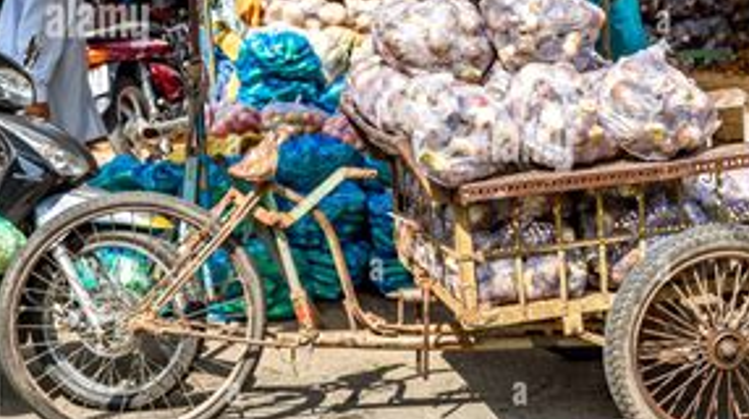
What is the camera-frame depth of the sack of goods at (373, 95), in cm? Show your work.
Edges: (384, 63), (370, 124)
Real size across the line of sight ≈ 22.6 cm
Size in pixels = √((384 − 370)² + (124 − 63)²) = 63 px
Focal length ≈ 1550 px
Depth = focal length × real size / size in pixels = 1550 × 22.6 / 63 = 556.0 cm
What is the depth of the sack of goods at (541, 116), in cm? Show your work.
Edges: (546, 63), (546, 169)
Real size across the line of sight ≈ 34.5 cm
Size in pixels = 169 − 63 = 106 px
Depth = focal length × real size / size in pixels = 1550 × 34.5 / 106 = 504.5 cm
